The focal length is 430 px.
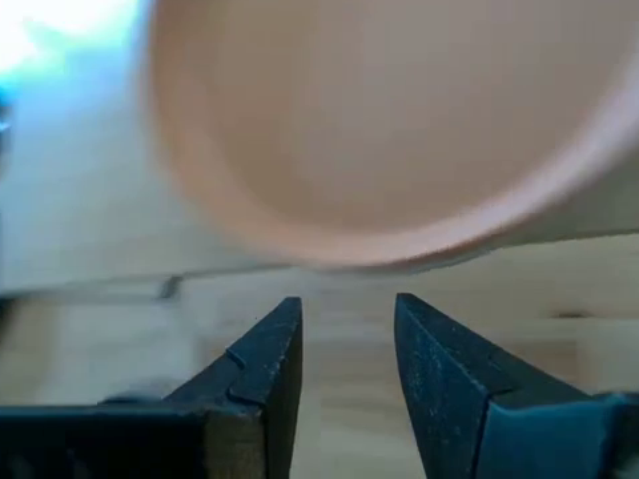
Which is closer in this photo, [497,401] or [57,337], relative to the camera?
[497,401]

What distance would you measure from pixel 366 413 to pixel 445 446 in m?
0.246

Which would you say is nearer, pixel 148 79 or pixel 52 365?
pixel 148 79

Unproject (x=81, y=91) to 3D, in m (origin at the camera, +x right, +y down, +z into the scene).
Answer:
(-0.146, -0.091, 0.260)

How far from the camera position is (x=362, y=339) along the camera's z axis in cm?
31.3

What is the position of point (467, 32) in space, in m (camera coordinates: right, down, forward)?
(0.050, -0.070, 0.147)

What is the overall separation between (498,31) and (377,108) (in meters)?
0.046

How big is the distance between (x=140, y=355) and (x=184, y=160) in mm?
295

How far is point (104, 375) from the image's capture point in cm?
42.0

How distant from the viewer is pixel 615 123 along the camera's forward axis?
3.99 inches

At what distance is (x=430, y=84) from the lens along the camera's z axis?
5.91 inches

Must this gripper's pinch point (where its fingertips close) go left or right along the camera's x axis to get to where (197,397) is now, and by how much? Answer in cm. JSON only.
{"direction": "left", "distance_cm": 2.4}

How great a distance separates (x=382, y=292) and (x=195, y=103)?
0.188 metres

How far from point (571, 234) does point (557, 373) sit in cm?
16.0

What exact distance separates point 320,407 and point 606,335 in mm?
191

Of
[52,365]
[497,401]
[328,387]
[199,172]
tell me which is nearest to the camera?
[497,401]

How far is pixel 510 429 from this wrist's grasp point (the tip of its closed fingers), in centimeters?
5.7

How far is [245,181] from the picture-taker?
0.169m

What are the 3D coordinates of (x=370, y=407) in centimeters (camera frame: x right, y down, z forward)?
(3.6, 11.8, 30.3)

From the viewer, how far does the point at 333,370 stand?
0.319m

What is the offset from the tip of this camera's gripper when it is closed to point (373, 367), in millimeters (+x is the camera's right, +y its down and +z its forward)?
(30, 72, 197)

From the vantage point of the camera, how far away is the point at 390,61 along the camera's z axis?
0.156 m

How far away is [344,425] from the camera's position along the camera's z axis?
0.309 m

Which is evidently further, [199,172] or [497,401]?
[199,172]

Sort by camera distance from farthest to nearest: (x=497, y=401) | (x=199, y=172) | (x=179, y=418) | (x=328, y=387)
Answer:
(x=328, y=387) > (x=199, y=172) > (x=497, y=401) > (x=179, y=418)

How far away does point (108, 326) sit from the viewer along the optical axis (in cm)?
42.8

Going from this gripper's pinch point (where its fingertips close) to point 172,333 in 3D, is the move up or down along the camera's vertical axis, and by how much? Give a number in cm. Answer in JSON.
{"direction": "down", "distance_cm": 6.7}
